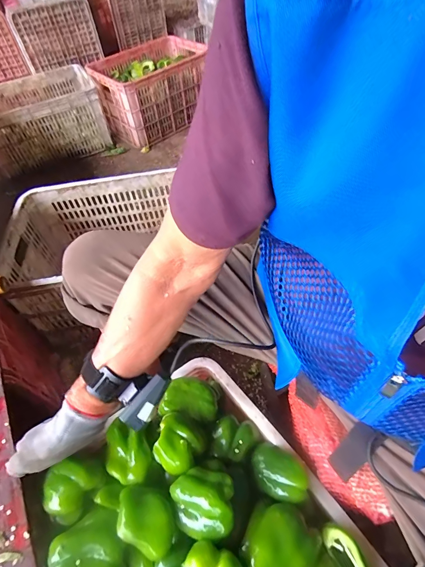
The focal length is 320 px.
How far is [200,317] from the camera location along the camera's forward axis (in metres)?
0.453

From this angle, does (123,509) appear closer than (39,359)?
Yes

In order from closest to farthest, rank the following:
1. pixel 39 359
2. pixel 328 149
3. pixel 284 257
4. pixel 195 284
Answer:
pixel 328 149, pixel 284 257, pixel 195 284, pixel 39 359

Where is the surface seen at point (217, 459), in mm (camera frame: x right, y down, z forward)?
(7, 237, 437)

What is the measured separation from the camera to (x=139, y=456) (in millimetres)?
423

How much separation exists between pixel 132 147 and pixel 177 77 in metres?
0.347

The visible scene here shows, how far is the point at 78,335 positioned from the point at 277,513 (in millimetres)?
651

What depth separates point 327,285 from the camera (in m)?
0.266

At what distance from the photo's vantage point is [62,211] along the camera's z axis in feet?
3.059

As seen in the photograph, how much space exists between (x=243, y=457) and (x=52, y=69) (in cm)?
167.9

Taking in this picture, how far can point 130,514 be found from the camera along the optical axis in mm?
372

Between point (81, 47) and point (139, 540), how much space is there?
1747mm

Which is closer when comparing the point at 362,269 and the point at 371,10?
the point at 371,10

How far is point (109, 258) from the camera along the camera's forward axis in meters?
0.451

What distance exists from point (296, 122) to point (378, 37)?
0.167 ft

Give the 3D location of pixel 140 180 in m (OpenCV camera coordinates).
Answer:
(-0.198, -0.282, 0.884)

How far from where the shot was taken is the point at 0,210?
1.329 metres

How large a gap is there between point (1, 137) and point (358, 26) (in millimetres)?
1522

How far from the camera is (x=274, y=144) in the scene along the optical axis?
0.201m

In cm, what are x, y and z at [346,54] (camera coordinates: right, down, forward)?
(6.5, -11.1, 15.6)

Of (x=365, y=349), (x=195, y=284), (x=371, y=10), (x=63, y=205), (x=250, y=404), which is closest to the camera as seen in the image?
(x=371, y=10)

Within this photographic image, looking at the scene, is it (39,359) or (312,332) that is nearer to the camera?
(312,332)

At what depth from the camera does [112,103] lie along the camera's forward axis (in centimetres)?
138.7
